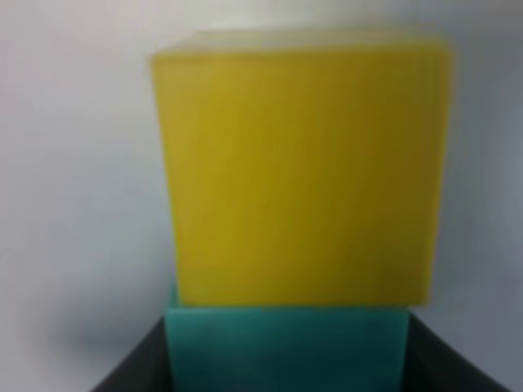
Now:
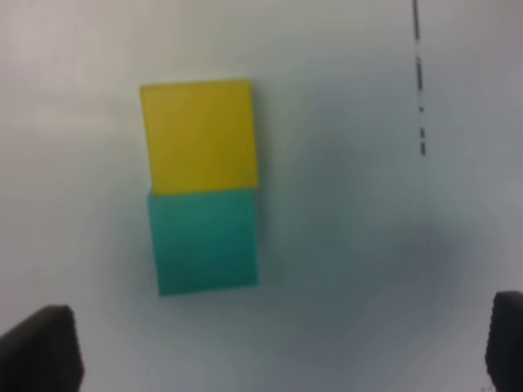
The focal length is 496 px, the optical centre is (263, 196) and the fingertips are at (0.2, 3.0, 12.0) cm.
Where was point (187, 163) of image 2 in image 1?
[255, 238]
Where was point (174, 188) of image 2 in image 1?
[222, 288]
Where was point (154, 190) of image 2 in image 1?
[179, 290]
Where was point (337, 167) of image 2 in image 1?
out of view
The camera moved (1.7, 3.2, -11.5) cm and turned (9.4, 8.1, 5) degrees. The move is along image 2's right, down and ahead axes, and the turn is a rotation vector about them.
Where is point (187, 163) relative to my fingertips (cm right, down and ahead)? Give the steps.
In image 1: (255, 238)
Lens distortion: small
Corrected for the turn = (255, 238) rotated by (-9.4, -8.1, -5) degrees = (190, 327)
Parallax in y = 327 - 163 = 164 px
Pixels from centre = 327 - 196 = 131 px
Depth = (focal length * move down - pixels from centre * move ahead) / parallax = (496 * 3.2 - 131 * (-11.5)) / 164 = (1587.2 - (-1506.5)) / 164 = 3093.7 / 164 = 18.9 cm
Right of the camera = (x - centre x) * depth / focal length = (187 - 263) * 18.9 / 496 = -2.9 cm
Down from the camera = (y - centre y) * depth / focal length = (163 - 196) * 18.9 / 496 = -1.3 cm
From the fingertips = (right, down, depth) - fingertips = (-2.9, -1.3, 18.9) - (0.2, 3.0, 12.0) = (-3.1, -4.3, 6.9) cm
If I closed now, would that point be between the fingertips? no
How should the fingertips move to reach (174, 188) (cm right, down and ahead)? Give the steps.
In image 1: (222, 288)
Lens distortion: small
Corrected for the turn = (222, 288) rotated by (-9.4, -8.1, -5) degrees = (159, 385)
Parallax in y = 385 - 188 = 197 px
Pixels from centre = 385 - 196 = 189 px
Depth = (focal length * move down - pixels from centre * move ahead) / parallax = (496 * 3.2 - 189 * (-11.5)) / 197 = (1587.2 - (-2173.5)) / 197 = 3760.7 / 197 = 19.1 cm
Right of the camera = (x - centre x) * depth / focal length = (174 - 263) * 19.1 / 496 = -3.4 cm
Down from the camera = (y - centre y) * depth / focal length = (188 - 196) * 19.1 / 496 = -0.3 cm
From the fingertips = (right, down, depth) - fingertips = (-3.4, -0.3, 19.1) - (0.2, 3.0, 12.0) = (-3.6, -3.3, 7.1) cm
If I closed now, would that point be between the fingertips? no
